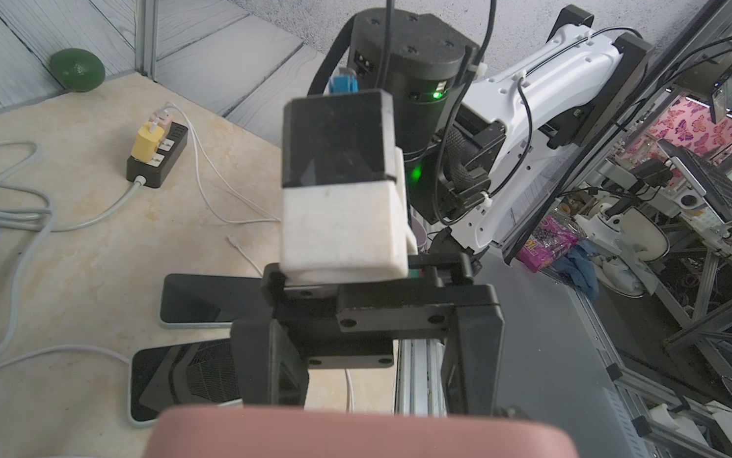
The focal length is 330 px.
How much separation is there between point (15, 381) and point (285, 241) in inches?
14.94

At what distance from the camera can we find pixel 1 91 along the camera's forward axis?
0.471 metres

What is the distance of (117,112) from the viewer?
0.566 m

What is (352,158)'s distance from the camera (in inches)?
2.94

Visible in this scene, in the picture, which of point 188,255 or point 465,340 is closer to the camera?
point 465,340

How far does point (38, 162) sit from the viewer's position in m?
0.428

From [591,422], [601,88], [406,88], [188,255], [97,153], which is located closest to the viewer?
[406,88]

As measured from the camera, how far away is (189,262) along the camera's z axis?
17.15 inches

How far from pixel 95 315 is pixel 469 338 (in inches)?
15.62

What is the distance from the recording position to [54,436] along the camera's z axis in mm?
269

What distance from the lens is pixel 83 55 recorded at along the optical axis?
1.755ft

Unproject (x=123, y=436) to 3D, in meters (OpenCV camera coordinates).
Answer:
(-0.222, 0.176, 0.290)

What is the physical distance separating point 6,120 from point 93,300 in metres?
0.322

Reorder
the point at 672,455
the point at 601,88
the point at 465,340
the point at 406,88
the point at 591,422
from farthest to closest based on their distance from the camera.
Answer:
the point at 672,455, the point at 591,422, the point at 601,88, the point at 406,88, the point at 465,340

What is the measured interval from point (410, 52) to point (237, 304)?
1.221 feet

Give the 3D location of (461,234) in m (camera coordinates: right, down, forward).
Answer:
(0.141, 0.007, 0.501)

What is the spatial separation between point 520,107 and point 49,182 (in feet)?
1.873

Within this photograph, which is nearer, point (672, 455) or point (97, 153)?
point (97, 153)

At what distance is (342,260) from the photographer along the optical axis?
0.245 ft

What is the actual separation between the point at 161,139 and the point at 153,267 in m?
0.197

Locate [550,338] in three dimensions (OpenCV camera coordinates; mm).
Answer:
(384, 214, 716)

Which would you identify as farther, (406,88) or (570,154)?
(570,154)

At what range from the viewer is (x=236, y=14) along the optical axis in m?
0.664
